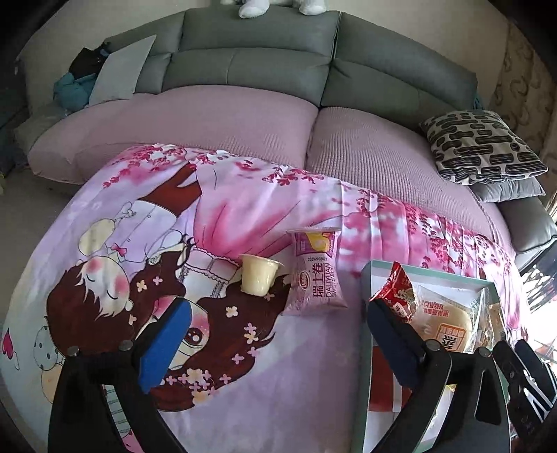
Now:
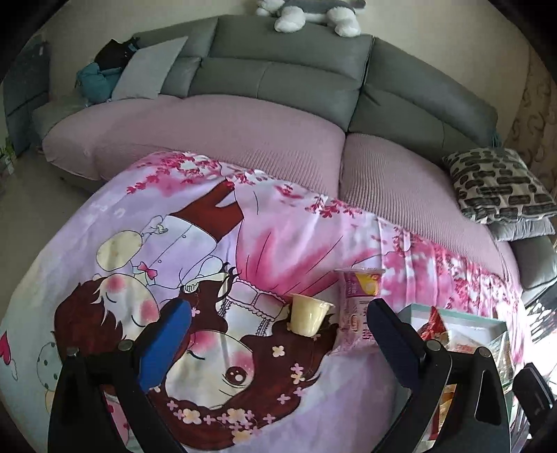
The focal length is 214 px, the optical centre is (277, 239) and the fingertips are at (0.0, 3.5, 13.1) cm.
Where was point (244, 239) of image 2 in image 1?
[201, 212]
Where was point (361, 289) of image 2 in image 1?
[310, 246]
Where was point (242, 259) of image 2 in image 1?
[199, 230]
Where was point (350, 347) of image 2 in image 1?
[303, 305]
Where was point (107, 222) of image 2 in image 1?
[86, 215]
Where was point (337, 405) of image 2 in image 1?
[294, 366]
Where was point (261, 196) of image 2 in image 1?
[220, 173]
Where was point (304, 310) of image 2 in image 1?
[252, 269]
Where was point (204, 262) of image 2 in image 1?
[165, 236]
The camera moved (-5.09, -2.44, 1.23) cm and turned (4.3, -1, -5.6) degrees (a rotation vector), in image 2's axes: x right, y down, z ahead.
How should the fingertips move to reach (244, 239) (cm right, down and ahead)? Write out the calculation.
Match in image 1: (201, 212)
Lens distortion: too large to triangulate
Depth ≈ 25.6 cm
Right of the camera = (x - centre x) × depth / focal length = (244 - 277) × 25.6 / 214 = -3.9 cm
Down from the camera = (y - centre y) × depth / focal length = (239 - 239) × 25.6 / 214 = 0.0 cm
From the fingertips = (right, down, depth) - fingertips = (-3.9, 0.0, 25.6) - (0.0, 3.5, 13.1) = (-3.9, -3.5, 12.5) cm
Between the fingers? no
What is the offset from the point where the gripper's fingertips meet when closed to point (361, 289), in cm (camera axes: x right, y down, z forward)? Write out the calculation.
Match in image 1: (310, 246)
Lens distortion: too large to triangulate
Depth ≈ 20.6 cm
Right of the camera ≈ 8.7 cm
Down from the camera ≈ 5.1 cm
From the fingertips = (right, down, depth) - fingertips = (8.7, 5.1, 20.6) - (0.0, 3.5, 13.1) = (8.7, 1.6, 7.5) cm
Between the fingers? no
